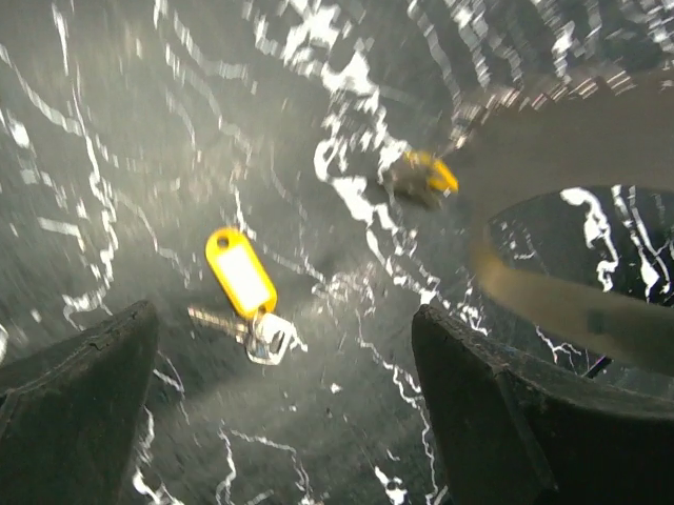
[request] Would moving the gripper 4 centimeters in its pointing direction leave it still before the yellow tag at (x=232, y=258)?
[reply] Yes
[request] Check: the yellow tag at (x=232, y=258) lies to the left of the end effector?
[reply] Yes
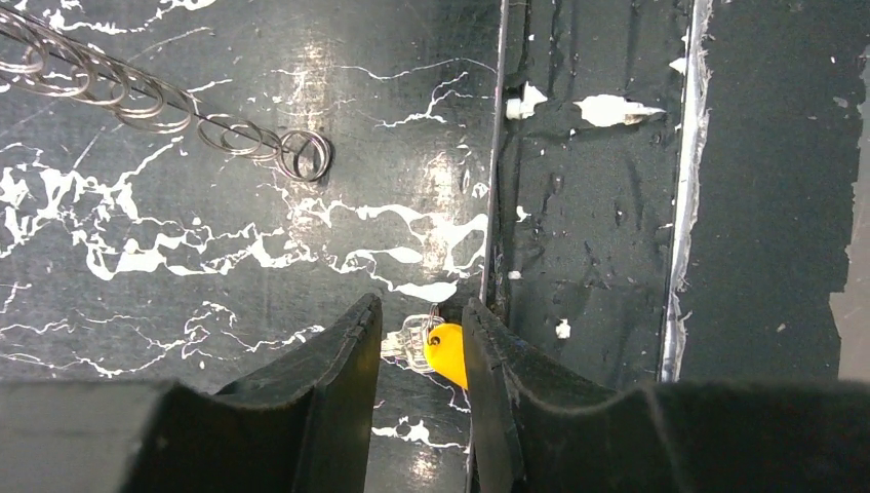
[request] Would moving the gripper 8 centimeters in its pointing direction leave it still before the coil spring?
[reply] Yes
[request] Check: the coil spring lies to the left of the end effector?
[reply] Yes
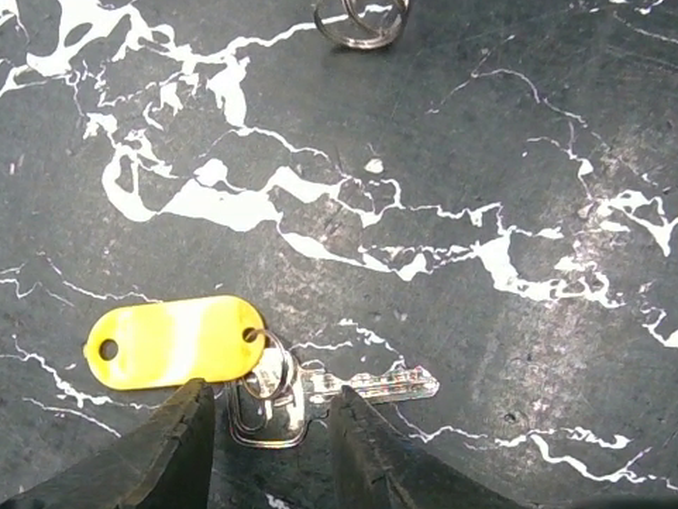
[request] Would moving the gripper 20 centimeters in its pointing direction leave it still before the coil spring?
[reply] No
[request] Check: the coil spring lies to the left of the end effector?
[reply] No
